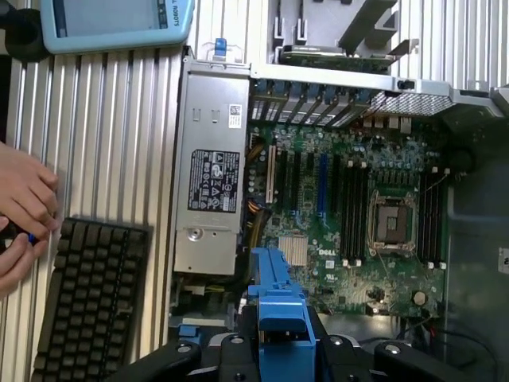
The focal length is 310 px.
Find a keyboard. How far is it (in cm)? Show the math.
Location: (88, 302)
Endpoints: (48, 296), (132, 313)
Size in pixels = √((132 - 48)² + (313 - 296)²) = 86 px
Physical size ≈ 12.1 cm
Depth = focal length × physical size / size in pixels = 310 × 12.1 / 86 = 43.6 cm
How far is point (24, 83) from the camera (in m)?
0.494
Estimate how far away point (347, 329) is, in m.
0.487
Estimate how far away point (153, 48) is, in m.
0.487
